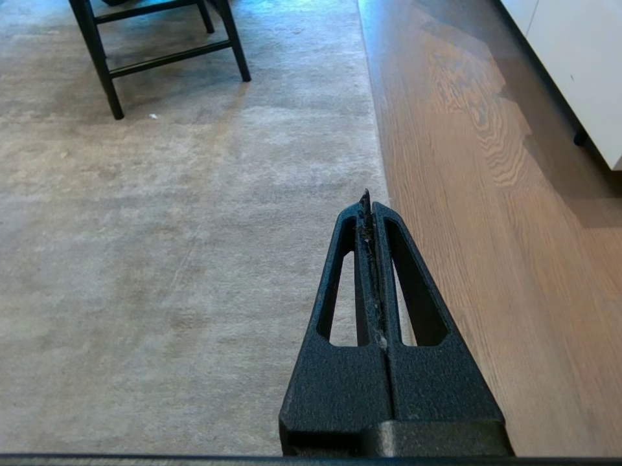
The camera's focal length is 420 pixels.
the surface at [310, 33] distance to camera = 151.7 centimeters
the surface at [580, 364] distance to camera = 73.0 centimeters
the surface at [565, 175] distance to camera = 102.5 centimeters
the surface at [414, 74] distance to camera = 133.4 centimeters
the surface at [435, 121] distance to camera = 118.1 centimeters
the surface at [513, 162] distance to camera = 106.4 centimeters
